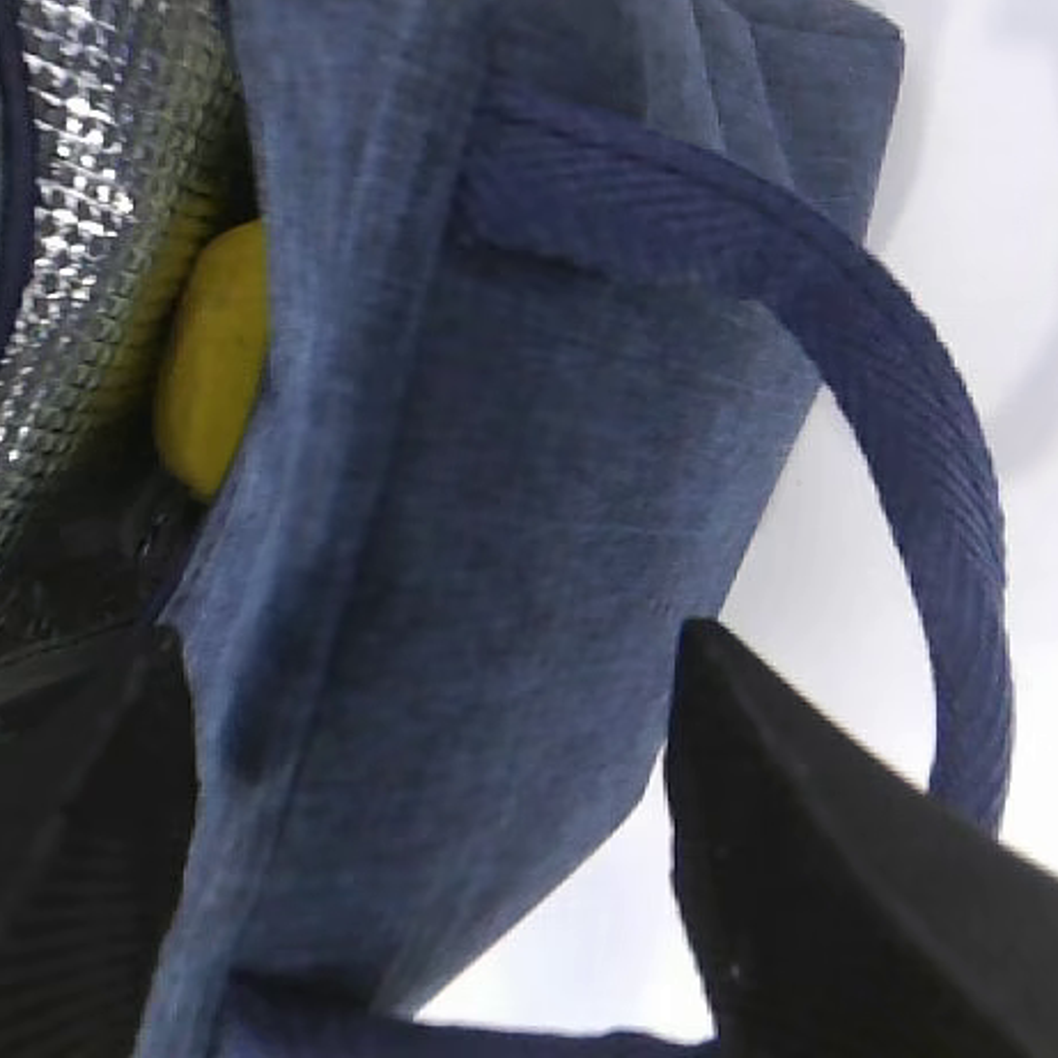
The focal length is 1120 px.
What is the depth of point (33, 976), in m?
0.075
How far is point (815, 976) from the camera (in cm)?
7.9
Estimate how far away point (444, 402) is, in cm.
12.1
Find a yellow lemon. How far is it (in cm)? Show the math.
Pixel: (216, 359)
Edges: (183, 484), (252, 221)
Apparent size = √((252 - 183)² + (484 - 221)²) = 272 px
Physical size ≈ 5.7 cm
Distance = focal length · physical size / apparent size = 1120 · 5.7 / 272 = 23.5 cm
